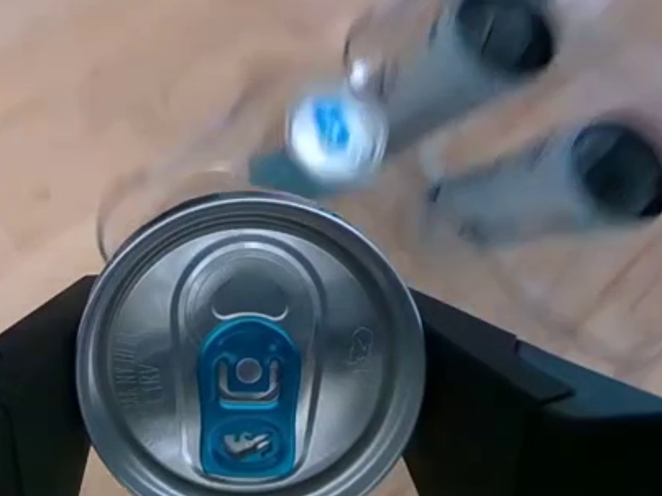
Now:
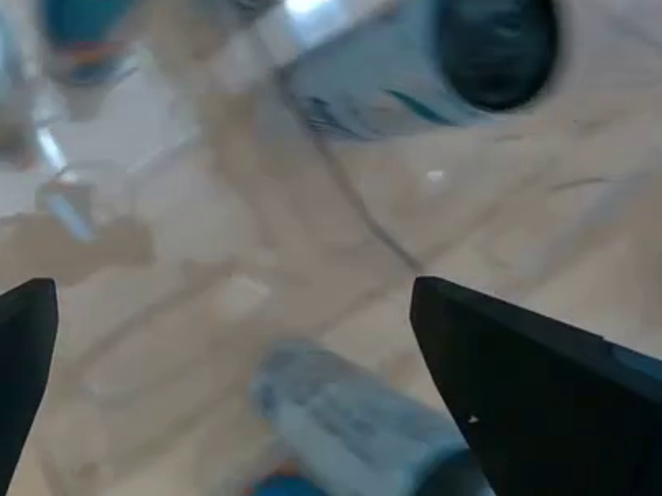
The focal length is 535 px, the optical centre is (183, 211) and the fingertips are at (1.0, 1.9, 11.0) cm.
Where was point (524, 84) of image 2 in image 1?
[646, 205]
